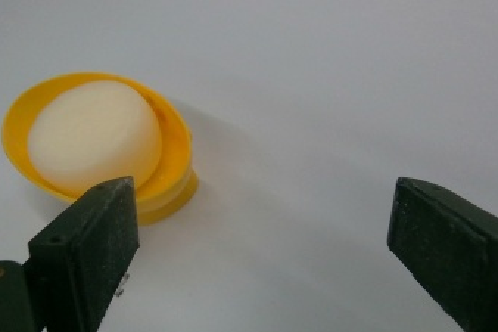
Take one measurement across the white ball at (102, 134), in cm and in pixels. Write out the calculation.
Physical size: about 6.3 cm
Edge pixels: (29, 144), (159, 128)
Apparent size = sqrt((159 - 29)^2 + (144 - 128)^2) = 131 px
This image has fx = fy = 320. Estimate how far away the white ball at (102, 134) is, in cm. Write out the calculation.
Distance = focal length * physical size / apparent size = 320 * 6.3 / 131 = 15.4 cm
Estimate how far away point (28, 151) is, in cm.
15.9
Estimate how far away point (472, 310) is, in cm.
6.8
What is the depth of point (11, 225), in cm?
21.4
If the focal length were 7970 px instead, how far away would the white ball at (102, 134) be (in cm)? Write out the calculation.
Distance = focal length * physical size / apparent size = 7970 * 6.3 / 131 = 383.3 cm
